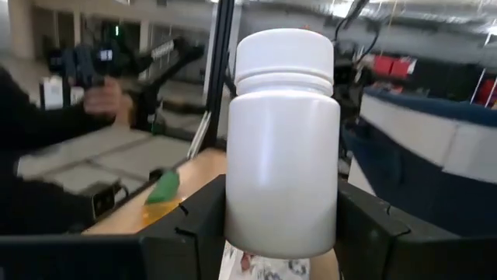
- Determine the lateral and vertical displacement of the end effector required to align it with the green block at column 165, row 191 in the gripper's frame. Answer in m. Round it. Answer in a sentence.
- The in-plane displacement from the gripper axis to the green block at column 165, row 191 amounts to 0.15 m to the left and 0.17 m down.
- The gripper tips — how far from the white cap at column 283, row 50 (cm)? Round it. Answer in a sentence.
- The white cap at column 283, row 50 sits 5 cm from the gripper's fingertips.
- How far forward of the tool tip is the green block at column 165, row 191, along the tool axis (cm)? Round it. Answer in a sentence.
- Depth-wise, along the approach, the green block at column 165, row 191 lies in front of the fingers by 27 cm.
